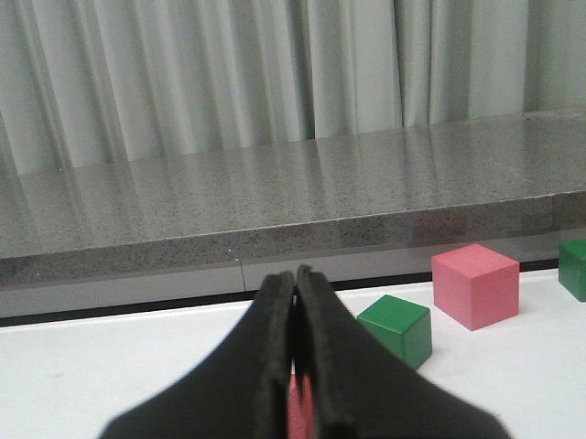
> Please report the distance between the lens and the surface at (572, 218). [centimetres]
Estimated at 52.1 centimetres.
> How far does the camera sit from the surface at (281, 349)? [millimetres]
81 millimetres, roughly.
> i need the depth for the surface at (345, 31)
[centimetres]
Looks like 108.1 centimetres.
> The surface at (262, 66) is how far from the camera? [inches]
Roughly 44.1 inches from the viewpoint.
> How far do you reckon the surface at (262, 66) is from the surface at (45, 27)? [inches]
I get 20.3 inches.
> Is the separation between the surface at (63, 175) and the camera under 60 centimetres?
nope
